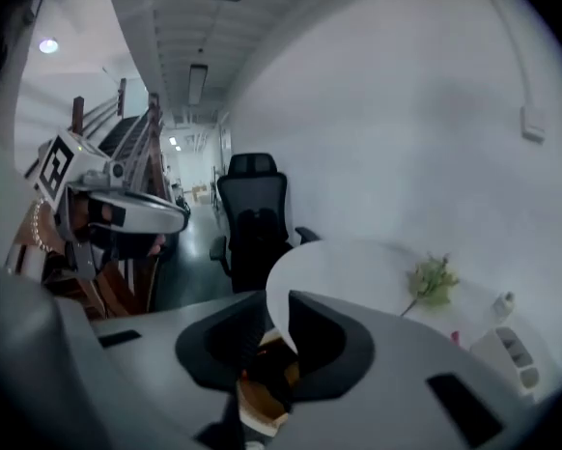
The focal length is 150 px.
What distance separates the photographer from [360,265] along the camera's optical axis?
0.486 m

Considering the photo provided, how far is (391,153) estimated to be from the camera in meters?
0.496

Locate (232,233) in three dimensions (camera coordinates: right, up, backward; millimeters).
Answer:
(-382, -65, -1116)

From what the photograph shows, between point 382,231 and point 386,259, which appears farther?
point 382,231

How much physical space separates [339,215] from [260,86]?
65.31 inches

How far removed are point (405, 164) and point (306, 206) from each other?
678 millimetres

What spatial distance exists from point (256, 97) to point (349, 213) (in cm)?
168.4

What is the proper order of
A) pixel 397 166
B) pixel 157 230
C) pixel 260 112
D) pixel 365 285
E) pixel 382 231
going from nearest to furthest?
1. pixel 157 230
2. pixel 365 285
3. pixel 397 166
4. pixel 382 231
5. pixel 260 112

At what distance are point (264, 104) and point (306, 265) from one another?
1611 millimetres

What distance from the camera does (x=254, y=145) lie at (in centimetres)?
161.0

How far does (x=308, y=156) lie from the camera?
92.5cm

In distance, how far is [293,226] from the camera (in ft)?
4.081

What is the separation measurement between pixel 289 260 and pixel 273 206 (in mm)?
685

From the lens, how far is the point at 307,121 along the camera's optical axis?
850 mm

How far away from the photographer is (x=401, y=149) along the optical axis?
45.7 centimetres

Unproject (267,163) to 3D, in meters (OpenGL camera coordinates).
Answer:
(-0.103, 0.476, -1.080)

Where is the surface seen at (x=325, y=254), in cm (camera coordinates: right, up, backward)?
(17.7, -11.8, -55.8)

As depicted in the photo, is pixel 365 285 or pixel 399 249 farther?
pixel 399 249

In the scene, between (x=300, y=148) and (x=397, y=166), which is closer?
(x=397, y=166)

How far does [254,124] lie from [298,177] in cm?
105.5

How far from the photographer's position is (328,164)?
799mm

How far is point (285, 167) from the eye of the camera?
1.172 meters

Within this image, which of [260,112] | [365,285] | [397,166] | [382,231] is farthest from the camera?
[260,112]
